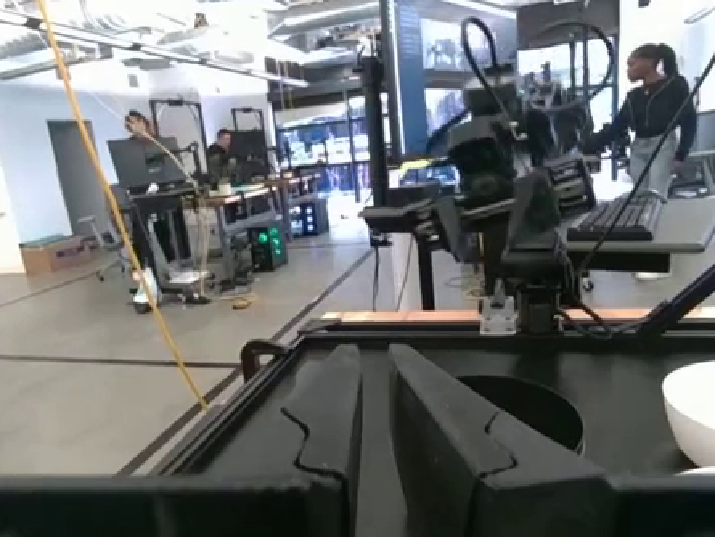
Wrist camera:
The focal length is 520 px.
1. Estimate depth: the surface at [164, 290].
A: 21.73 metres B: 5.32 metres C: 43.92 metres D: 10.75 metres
B
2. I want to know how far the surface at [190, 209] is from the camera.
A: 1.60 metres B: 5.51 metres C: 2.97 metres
B
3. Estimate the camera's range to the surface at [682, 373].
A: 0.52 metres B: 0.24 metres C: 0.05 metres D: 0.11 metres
A
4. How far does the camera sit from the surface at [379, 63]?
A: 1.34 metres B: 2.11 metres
A
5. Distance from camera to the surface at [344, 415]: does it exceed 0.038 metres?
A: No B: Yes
B
